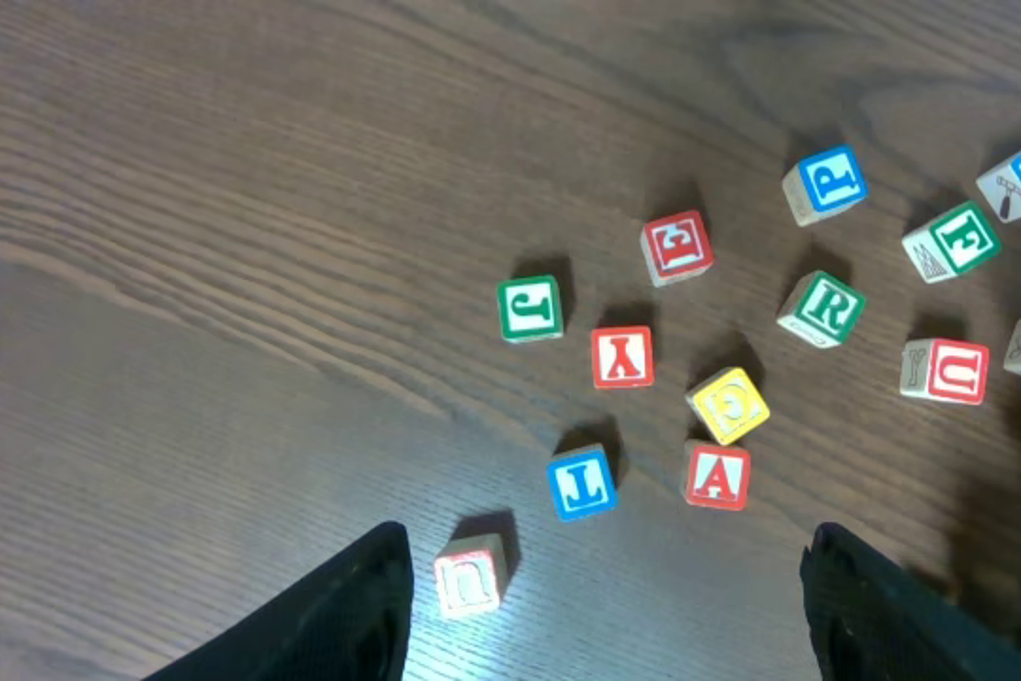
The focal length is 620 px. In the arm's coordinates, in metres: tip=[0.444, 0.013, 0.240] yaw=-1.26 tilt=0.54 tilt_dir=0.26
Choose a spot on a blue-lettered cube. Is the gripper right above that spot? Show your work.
Blue-lettered cube: at (581, 473)
Where the gripper would land: (587, 436)
Gap right in the picture: about -0.003 m
Gap up in the picture: about -0.016 m
Picture right, in the arm's axes = (cos(yaw), sin(yaw)) = (cos(-1.26), sin(-1.26)) = (0.306, -0.952)
Picture up, in the arm's axes = (-sin(yaw), cos(yaw)) = (0.952, 0.306)
Move = gap right * picture right + gap up * picture up = -0.003 * (0.306, -0.952) + (-0.016) * (0.952, 0.306) = (-0.016, -0.002) m
Target = tip + move = (0.444, 0.013) + (-0.016, -0.002) = (0.428, 0.011) m
Distance to move = sqrt((-0.016)^2 + (-0.002)^2) = 0.016 m
Lined up (within 0.02 m)? 0.016 < 0.02, so yes
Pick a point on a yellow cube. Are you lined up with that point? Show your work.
Yellow cube: at (726, 403)
Where the gripper would land: (587, 436)
Gap right in the picture: about 0.070 m
Gap up in the picture: about 0.019 m
Picture right, in the arm's axes = (cos(yaw), sin(yaw)) = (cos(-1.26), sin(-1.26)) = (0.306, -0.952)
Picture up, in the arm's axes = (-sin(yaw), cos(yaw)) = (0.952, 0.306)
Move = gap right * picture right + gap up * picture up = 0.070 * (0.306, -0.952) + 0.019 * (0.952, 0.306) = (0.040, -0.061) m
Target = tip + move = (0.444, 0.013) + (0.040, -0.061) = (0.484, -0.048) m
Distance to move = sqrt(0.040^2 + (-0.061)^2) = 0.073 m
Lined up (within 0.02 m)? 0.073 >= 0.02, so no
